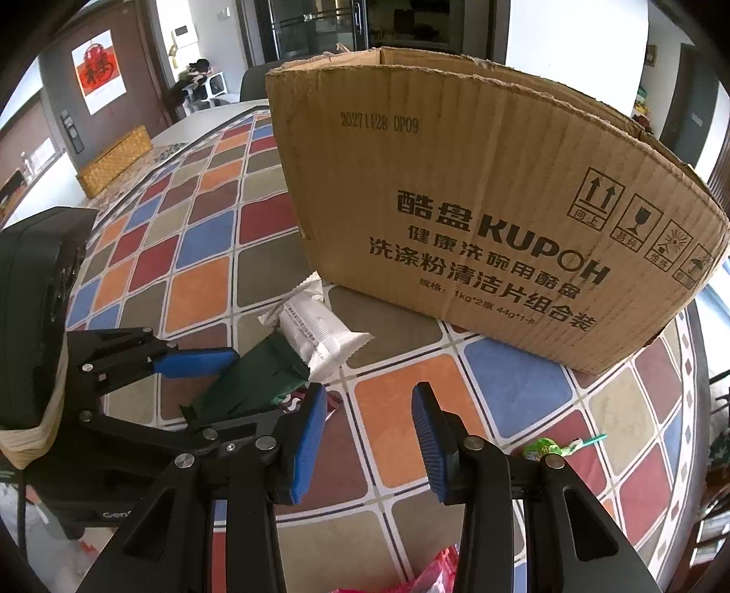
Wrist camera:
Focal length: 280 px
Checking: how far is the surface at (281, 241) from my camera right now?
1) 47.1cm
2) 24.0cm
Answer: 2
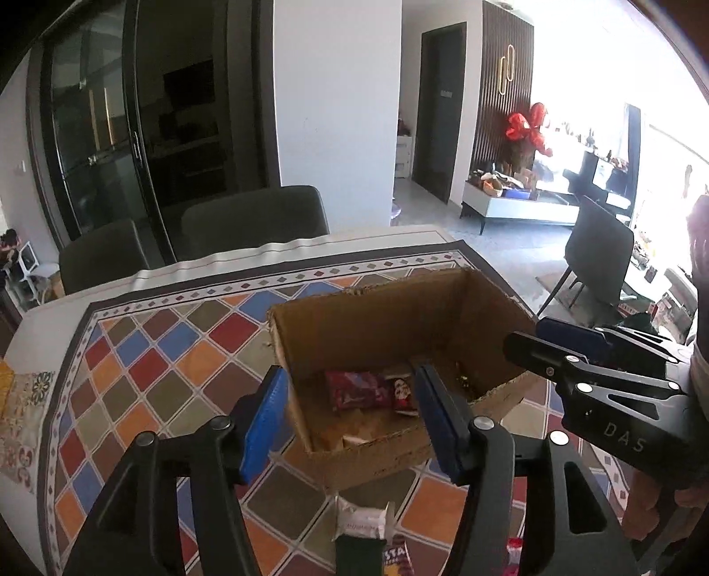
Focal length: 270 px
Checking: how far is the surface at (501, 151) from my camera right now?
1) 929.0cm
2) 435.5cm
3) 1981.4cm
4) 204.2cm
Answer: 4
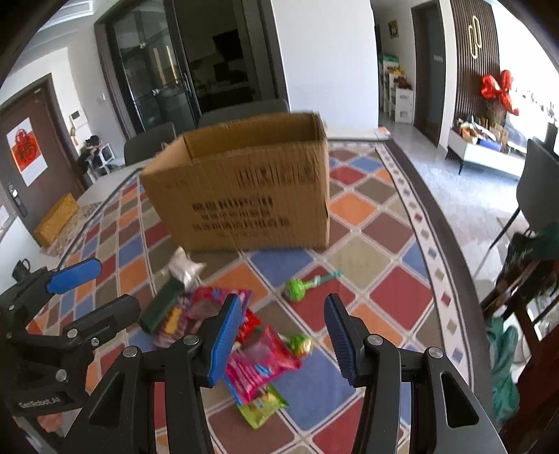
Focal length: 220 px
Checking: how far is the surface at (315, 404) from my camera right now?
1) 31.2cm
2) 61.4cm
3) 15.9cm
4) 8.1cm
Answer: 3
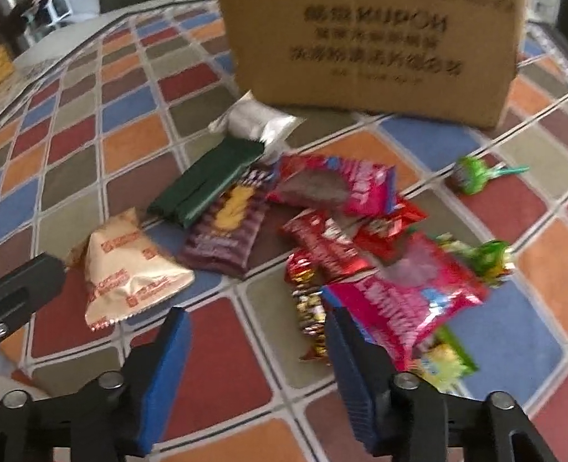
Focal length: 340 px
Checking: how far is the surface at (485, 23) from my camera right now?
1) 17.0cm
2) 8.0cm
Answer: 1
